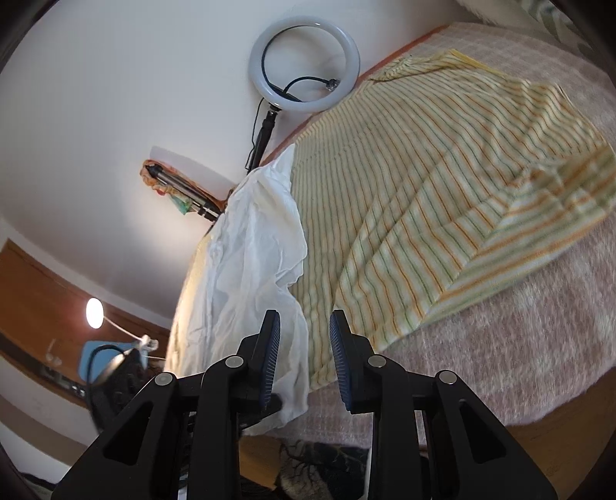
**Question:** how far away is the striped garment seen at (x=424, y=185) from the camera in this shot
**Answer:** About 0.164 m.

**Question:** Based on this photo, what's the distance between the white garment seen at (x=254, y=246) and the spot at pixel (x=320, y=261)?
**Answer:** Somewhere around 0.129 m.

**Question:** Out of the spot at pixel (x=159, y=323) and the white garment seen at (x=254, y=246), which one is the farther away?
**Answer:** The spot at pixel (x=159, y=323) is further away.

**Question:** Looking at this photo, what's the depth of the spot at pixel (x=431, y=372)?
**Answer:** It's 0.110 m away.

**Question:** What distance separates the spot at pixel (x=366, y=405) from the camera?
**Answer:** 0.060 m from the camera.

